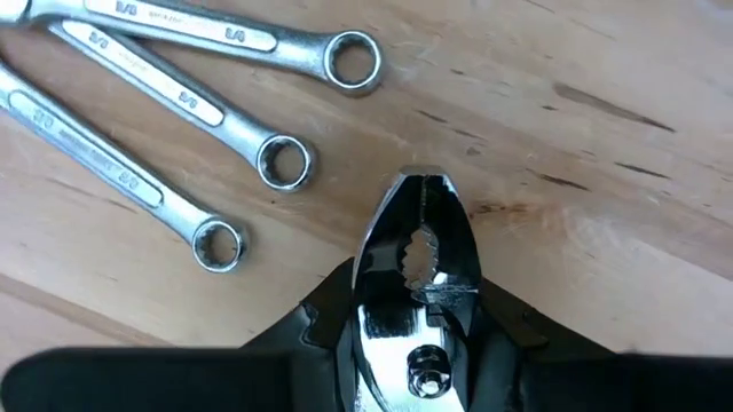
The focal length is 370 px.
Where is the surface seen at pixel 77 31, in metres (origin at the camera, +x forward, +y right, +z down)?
(0.096, -0.076, -0.046)

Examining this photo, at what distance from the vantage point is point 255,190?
0.324 feet

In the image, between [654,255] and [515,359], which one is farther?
[654,255]

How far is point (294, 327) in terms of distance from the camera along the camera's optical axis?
0.064 m

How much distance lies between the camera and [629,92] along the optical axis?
3.51 inches

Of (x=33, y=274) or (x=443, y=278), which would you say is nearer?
(x=443, y=278)

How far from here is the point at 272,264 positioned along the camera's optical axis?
0.100m

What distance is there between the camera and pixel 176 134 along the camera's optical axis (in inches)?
3.86

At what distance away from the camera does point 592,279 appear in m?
0.096

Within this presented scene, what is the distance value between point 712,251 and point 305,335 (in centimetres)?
10.4

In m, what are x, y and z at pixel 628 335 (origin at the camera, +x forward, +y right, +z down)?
(0.097, 0.069, 0.034)

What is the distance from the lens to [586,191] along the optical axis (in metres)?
0.093

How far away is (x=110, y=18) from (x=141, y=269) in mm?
67

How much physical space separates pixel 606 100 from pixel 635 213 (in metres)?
0.030

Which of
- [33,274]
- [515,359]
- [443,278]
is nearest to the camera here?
[515,359]

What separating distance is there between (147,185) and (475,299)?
0.292 feet

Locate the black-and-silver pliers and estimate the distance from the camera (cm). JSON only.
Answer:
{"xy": [418, 275], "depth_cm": 8.1}

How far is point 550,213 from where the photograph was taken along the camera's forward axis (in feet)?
0.311

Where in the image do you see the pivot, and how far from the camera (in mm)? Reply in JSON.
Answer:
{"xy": [426, 369], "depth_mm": 80}
